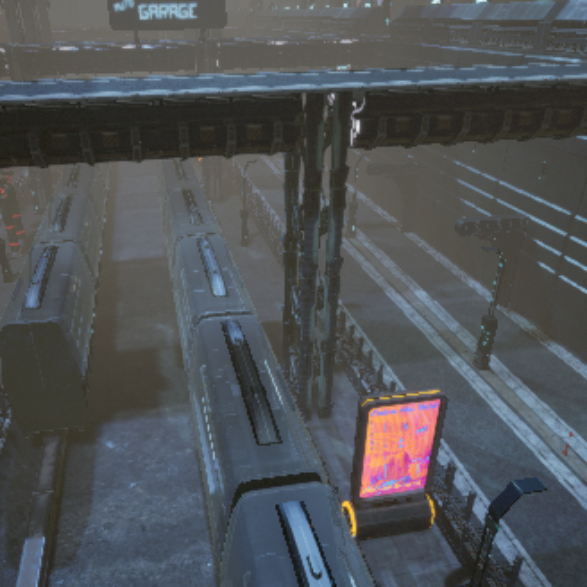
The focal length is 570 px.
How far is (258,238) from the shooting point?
40.8 metres

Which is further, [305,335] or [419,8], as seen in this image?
[419,8]

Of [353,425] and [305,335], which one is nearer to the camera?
[305,335]

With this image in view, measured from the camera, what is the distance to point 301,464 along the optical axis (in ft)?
46.0

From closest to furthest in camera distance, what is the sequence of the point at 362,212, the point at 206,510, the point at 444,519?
the point at 444,519 < the point at 206,510 < the point at 362,212

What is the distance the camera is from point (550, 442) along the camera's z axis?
70.1 ft

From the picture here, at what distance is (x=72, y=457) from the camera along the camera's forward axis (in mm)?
21302

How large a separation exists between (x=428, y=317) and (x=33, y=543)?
836 inches

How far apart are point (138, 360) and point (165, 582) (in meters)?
13.2

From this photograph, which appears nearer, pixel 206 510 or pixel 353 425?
pixel 206 510

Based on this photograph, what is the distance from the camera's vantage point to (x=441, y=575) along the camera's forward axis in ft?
52.2

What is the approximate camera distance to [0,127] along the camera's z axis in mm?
14958

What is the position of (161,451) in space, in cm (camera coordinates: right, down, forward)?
(-522, 628, 2176)

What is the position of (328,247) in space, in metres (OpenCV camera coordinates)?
(1.08, -1.43, 19.29)

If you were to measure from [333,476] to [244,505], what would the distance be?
7831 mm

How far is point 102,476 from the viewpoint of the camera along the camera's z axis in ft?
66.9

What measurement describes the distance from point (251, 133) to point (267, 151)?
44.8 inches

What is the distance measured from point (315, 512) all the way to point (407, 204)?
104 feet

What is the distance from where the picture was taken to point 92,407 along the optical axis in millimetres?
24248

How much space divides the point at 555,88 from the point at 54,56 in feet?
114

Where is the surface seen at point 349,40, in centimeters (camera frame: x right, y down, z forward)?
(432, -2022, 4869)

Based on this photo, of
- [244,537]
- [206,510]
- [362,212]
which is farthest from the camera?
[362,212]

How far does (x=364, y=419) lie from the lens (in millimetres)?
15227
